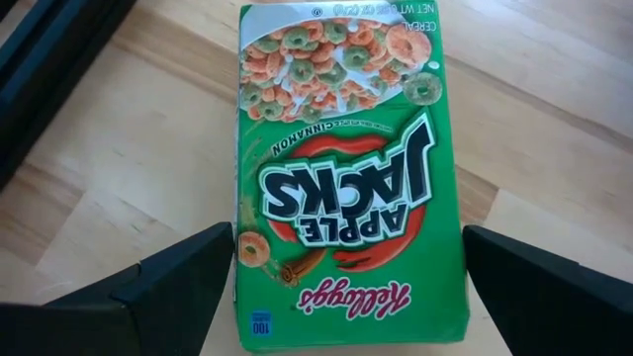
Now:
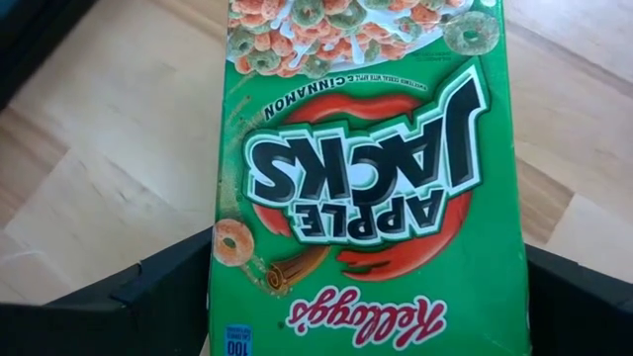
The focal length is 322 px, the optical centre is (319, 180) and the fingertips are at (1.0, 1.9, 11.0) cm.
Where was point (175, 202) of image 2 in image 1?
[182, 229]
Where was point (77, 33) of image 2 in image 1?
[79, 91]
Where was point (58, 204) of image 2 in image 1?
[80, 240]
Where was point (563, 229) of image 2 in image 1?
[492, 217]
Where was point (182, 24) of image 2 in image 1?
[174, 78]
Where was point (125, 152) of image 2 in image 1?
[133, 191]
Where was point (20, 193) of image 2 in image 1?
[45, 234]
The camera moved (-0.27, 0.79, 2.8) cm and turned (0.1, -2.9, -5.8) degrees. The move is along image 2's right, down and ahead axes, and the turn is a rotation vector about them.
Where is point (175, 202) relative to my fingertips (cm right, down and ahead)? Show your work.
Match in image 1: (182, 229)
Lens distortion: small
Without the rotation = (182, 229) rotated by (-0.1, 2.9, 5.8) degrees = (197, 216)
Shift in x = 197 - 175 = 22 px
Pixels from centre = 197 - 319 = -122 px
Depth = (focal length × move right - pixels from centre × move ahead) / shift = (322 × (-0.27) - (-122) × 2.8) / 22 = (-86.94 - (-341.6)) / 22 = 254.66 / 22 = 11.6 cm
Right of the camera = (x - centre x) × depth / focal length = (175 - 319) × 11.6 / 322 = -5.2 cm
Down from the camera = (y - centre y) × depth / focal length = (202 - 180) × 11.6 / 322 = 0.8 cm
Offset = (right, down, depth) - fingertips = (-5.2, 0.8, 11.6) - (1.0, 1.9, 11.0) = (-6.2, -1.1, 0.6) cm
Between the fingers? no
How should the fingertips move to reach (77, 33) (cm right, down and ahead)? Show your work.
Match in image 1: (79, 91)
Lens distortion: small
Without the rotation = (79, 91) rotated by (-0.1, 2.9, 5.8) degrees = (113, 72)
Shift in y = 72 - 33 = 39 px
Pixels from centre = 72 - 180 = -108 px
Depth = (focal length × move down - pixels from centre × move ahead) / shift = (322 × 0.79 - (-108) × 2.8) / 39 = (254.38 - (-302.4)) / 39 = 556.78 / 39 = 14.3 cm
Right of the camera ≈ -10.9 cm
Down from the camera ≈ -6.7 cm
Offset = (right, down, depth) - fingertips = (-10.9, -6.7, 14.3) - (1.0, 1.9, 11.0) = (-11.9, -8.6, 3.3) cm
Between the fingers? no
